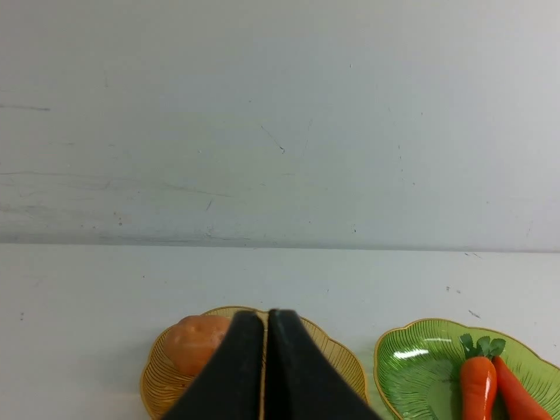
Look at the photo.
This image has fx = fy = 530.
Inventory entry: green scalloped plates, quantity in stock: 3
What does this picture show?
A dark gripper reaches over a pale surface with two plates holding food-like items, in front of a plain light wall.
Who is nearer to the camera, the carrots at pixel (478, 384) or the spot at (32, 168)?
The closer one is the carrots at pixel (478, 384).
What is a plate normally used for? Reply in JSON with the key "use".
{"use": "holding or serving food"}
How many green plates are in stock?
3 plates
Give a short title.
Gripper above two plates
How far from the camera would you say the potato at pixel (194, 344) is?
I'd estimate 57 cm.
